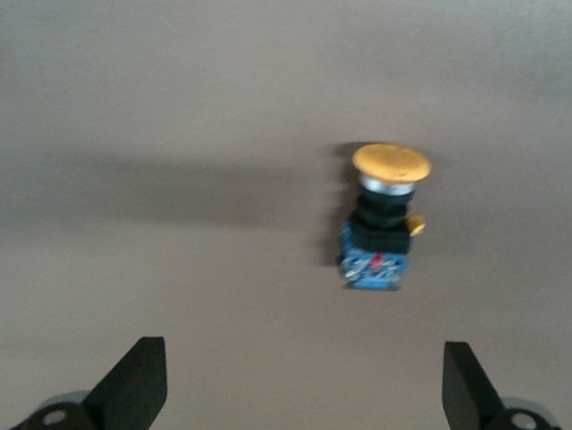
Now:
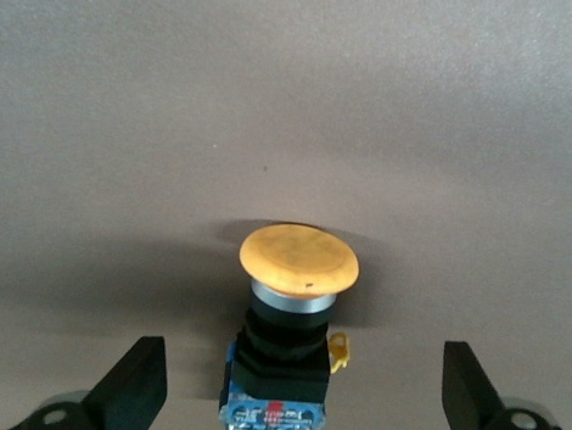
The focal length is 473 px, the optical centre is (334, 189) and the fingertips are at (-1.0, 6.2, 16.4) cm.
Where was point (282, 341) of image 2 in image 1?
[381, 214]
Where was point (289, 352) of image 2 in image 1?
[386, 221]
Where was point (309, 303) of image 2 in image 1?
[400, 188]
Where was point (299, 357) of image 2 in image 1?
[392, 225]
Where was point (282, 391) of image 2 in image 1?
[382, 247]
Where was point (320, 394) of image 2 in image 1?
[405, 249]
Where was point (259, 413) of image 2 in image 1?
[368, 262]
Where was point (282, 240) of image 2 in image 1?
[380, 152]
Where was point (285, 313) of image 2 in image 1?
[383, 196]
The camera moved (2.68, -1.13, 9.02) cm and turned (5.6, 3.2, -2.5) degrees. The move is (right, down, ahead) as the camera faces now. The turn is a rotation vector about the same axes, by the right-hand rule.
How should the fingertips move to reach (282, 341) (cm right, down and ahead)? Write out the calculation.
In image 1: (381, 214)
Lens distortion: small
Without the rotation = (381, 214) rotated by (-5.6, -3.2, 2.5) degrees = (353, 262)
Parallax in y = 262 - 341 = -79 px
Pixels from centre = 262 - 189 = 73 px
Depth = (focal length * move down - pixels from centre * move ahead) / parallax = (473 * (-1.13) - 73 * 9.02) / (-79) = (-534.49 - 658.46) / (-79) = -1192.95 / (-79) = 15.1 cm
Right of the camera = (x - centre x) * depth / focal length = (282 - 334) * 15.1 / 473 = -1.7 cm
Down from the camera = (y - centre y) * depth / focal length = (341 - 189) * 15.1 / 473 = 4.9 cm
Offset = (right, down, depth) - fingertips = (-1.7, 4.9, 15.1) - (-1.0, 6.2, 16.4) = (-0.7, -1.3, -1.3) cm
Would closing now pinch that exact spot? maybe
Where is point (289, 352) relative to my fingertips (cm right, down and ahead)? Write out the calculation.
In image 1: (386, 221)
Lens distortion: small
Without the rotation = (386, 221) rotated by (-5.6, -3.2, 2.5) degrees = (357, 269)
Parallax in y = 269 - 352 = -83 px
Pixels from centre = 269 - 189 = 80 px
Depth = (focal length * move down - pixels from centre * move ahead) / parallax = (473 * (-1.13) - 80 * 9.02) / (-83) = (-534.49 - 721.6) / (-83) = -1256.09 / (-83) = 15.1 cm
Right of the camera = (x - centre x) * depth / focal length = (289 - 334) * 15.1 / 473 = -1.4 cm
Down from the camera = (y - centre y) * depth / focal length = (352 - 189) * 15.1 / 473 = 5.2 cm
Offset = (right, down, depth) - fingertips = (-1.4, 5.2, 15.1) - (-1.0, 6.2, 16.4) = (-0.4, -1.0, -1.3) cm
Would closing now pinch that exact spot? maybe
